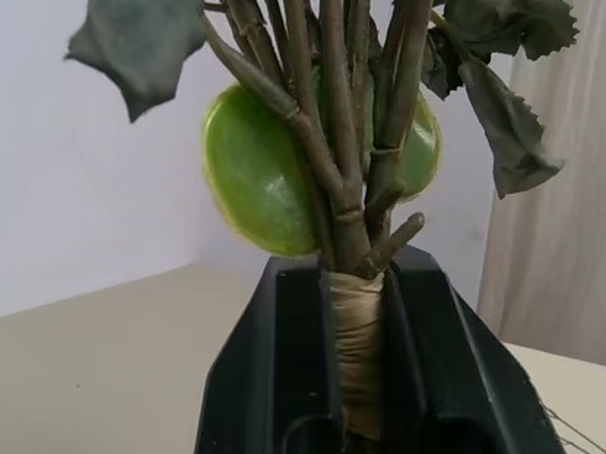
- how far away is pixel (29, 281) from the camera in this shot
A: 24.8 in
B: 36.4 in
- A: 24.8 in
- What's the depth to pixel (584, 104)?
A: 41.1 in
B: 61.6 in
- A: 41.1 in
- closer to camera: pixel (186, 243) or pixel (552, 256)?
A: pixel (186, 243)
B: pixel (552, 256)
- A: pixel (186, 243)
- Need the farther of pixel (568, 88) and pixel (358, 21) from the camera.
A: pixel (568, 88)
B: pixel (358, 21)
- A: pixel (568, 88)
- How far into the scene is pixel (599, 82), counting from the camera?
A: 77.0 in
B: 40.4 in
- B: 40.4 in
- What distance is there between pixel (568, 88) and pixel (552, 256)?
A: 18.5 in
B: 39.9 in
C: 27.2 in
D: 12.6 in
- D: 12.6 in
- From pixel (599, 82), how far is pixel (186, 243)?
A: 49.0 in
B: 19.0 in
C: 30.5 in
D: 78.7 in
- C: 30.5 in
